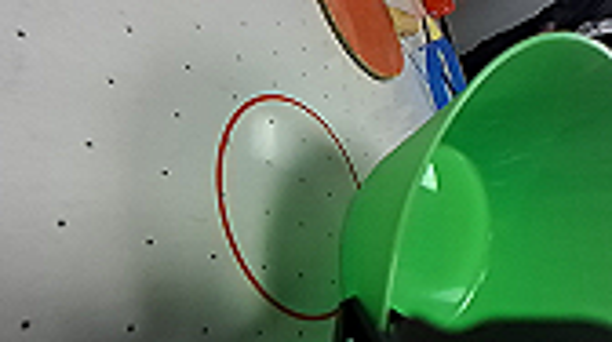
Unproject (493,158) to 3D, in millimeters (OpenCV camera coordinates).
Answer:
(104, -7, 184)

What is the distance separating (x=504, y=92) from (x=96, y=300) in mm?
167

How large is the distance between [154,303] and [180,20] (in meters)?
0.117

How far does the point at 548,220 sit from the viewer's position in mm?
178

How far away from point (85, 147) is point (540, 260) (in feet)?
0.705

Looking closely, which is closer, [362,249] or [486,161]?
[362,249]

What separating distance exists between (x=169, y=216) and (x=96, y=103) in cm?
4.4

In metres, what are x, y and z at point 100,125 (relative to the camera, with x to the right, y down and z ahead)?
(-0.066, -0.015, 0.106)

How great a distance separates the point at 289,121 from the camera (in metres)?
0.188

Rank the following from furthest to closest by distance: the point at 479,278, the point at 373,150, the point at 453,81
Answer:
the point at 453,81, the point at 373,150, the point at 479,278

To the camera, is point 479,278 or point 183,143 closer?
point 183,143

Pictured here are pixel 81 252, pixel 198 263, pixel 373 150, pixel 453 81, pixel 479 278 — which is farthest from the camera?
pixel 453 81

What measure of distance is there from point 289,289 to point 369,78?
221mm

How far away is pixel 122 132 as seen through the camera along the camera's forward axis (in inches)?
4.36

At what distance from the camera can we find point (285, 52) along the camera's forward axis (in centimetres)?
20.7

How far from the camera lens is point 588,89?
0.458 ft

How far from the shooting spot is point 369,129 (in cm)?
27.1

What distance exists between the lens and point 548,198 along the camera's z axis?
0.177 meters

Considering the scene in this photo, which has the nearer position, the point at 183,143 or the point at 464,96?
the point at 464,96

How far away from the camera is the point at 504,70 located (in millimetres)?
124

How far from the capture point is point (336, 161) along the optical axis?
0.704 ft

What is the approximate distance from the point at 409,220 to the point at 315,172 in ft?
0.192

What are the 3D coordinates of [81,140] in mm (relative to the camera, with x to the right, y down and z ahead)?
(-68, -9, 100)
